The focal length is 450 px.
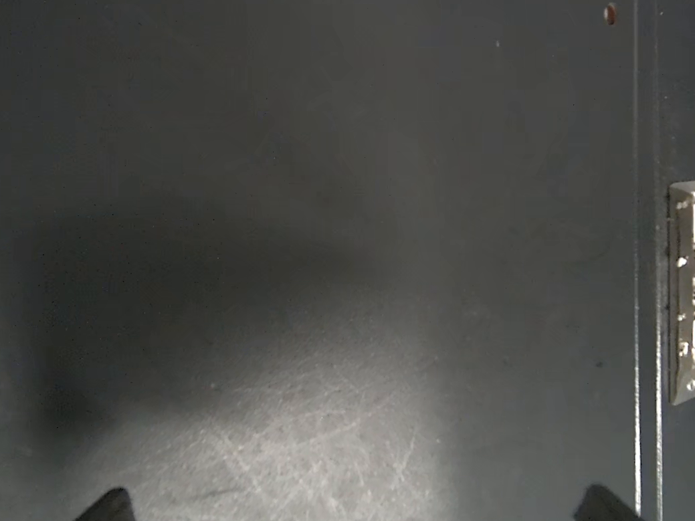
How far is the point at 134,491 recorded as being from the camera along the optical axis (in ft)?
0.422

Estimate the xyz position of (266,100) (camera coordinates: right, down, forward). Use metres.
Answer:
(-0.024, -0.045, 0.134)

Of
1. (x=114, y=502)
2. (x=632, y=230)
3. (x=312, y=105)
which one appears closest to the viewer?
(x=114, y=502)

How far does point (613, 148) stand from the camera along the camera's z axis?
0.633ft

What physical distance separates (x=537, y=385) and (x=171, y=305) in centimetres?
14.5

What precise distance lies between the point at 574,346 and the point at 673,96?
0.121 m

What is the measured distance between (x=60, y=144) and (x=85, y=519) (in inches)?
3.24

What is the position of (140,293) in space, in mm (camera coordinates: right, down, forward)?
(-57, 9, 125)

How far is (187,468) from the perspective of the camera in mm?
134

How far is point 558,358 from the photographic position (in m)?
0.189

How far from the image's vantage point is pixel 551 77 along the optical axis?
0.578 feet

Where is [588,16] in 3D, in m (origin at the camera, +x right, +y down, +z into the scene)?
(0.100, -0.094, 0.182)

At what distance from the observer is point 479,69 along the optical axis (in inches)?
6.40

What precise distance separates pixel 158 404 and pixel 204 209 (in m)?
0.053

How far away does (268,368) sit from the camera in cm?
14.1

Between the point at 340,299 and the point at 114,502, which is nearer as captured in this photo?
the point at 114,502

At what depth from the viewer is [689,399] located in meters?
0.229

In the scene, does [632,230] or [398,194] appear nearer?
[398,194]

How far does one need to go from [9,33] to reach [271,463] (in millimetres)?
130

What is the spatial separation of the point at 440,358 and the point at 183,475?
3.60 inches

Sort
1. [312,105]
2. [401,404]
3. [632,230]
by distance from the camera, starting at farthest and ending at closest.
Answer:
1. [632,230]
2. [401,404]
3. [312,105]

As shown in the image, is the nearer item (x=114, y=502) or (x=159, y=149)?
(x=114, y=502)

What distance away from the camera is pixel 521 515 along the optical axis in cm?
18.8
